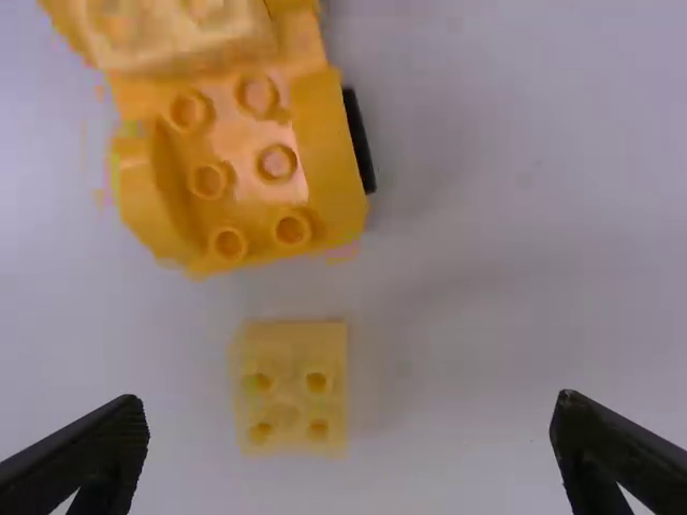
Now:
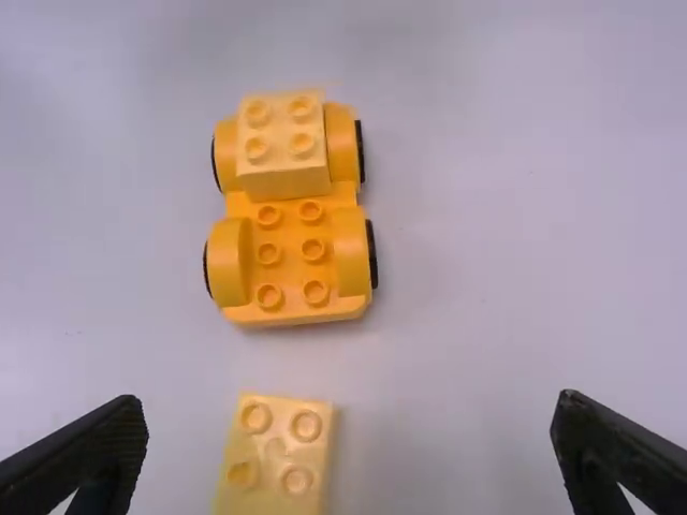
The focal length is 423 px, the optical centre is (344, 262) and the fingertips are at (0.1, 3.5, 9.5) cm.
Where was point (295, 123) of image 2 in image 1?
out of view
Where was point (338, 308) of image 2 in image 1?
[327, 240]
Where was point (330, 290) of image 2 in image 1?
[311, 222]
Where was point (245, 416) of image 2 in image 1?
[247, 378]
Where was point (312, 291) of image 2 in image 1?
[288, 228]
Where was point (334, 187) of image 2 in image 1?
[281, 32]
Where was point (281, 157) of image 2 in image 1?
[176, 30]
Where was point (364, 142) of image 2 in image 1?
out of view
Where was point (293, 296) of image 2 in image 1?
[263, 234]
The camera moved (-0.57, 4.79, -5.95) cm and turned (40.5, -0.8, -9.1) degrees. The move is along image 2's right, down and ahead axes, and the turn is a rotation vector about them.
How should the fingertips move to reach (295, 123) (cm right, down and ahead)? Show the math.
Match in image 1: out of view, so can't triangulate
Depth ≈ 15.1 cm
Right of the camera = (x - centre x) × depth / focal length = (295 - 344) × 15.1 / 423 = -1.7 cm
Down from the camera = (y - centre y) × depth / focal length = (123 - 262) × 15.1 / 423 = -5.0 cm
Offset = (right, down, depth) - fingertips = (-1.7, -5.0, 15.1) - (0.1, 3.5, 9.5) = (-1.8, -8.5, 5.6) cm
Would the fingertips close on that exact spot? no
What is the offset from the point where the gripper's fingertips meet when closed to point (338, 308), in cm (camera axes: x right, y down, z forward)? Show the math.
Match in image 1: (327, 240)
Lens distortion: small
Corrected for the turn = (327, 240) rotated by (-40.5, 0.8, 9.1) degrees = (305, 582)
Parallax in y = 582 - 308 = 274 px
Pixels from centre = 582 - 262 = 320 px
Depth = (focal length × move down - pixels from centre × move ahead) / parallax = (423 × 4.79 - 320 × (-5.95)) / 274 = (2026.17 - (-1904)) / 274 = 3930.17 / 274 = 14.3 cm
Right of the camera = (x - centre x) × depth / focal length = (338 - 344) × 14.3 / 423 = -0.2 cm
Down from the camera = (y - centre y) × depth / focal length = (308 - 262) × 14.3 / 423 = 1.6 cm
Offset = (right, down, depth) - fingertips = (-0.2, 1.6, 14.3) - (0.1, 3.5, 9.5) = (-0.3, -1.9, 4.8) cm
Would the fingertips close on that exact spot? no
